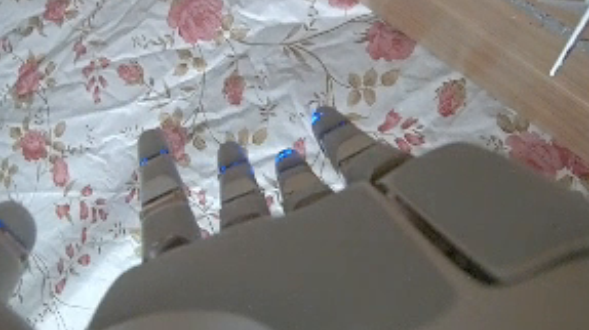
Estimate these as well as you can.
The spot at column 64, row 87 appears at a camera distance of 671mm.
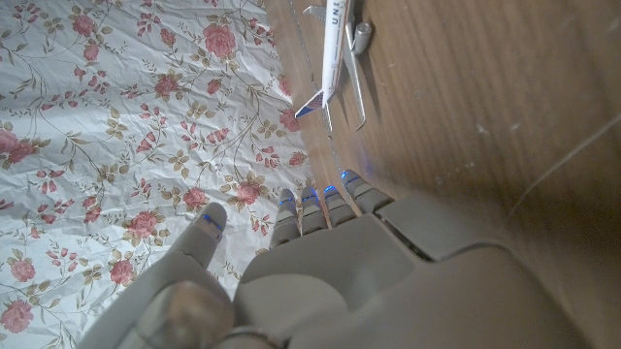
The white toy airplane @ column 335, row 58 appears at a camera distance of 166mm.
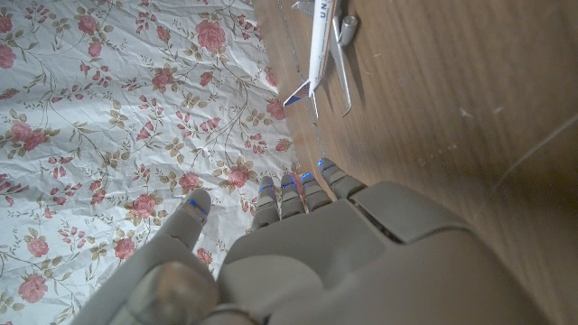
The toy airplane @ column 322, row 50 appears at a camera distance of 166mm.
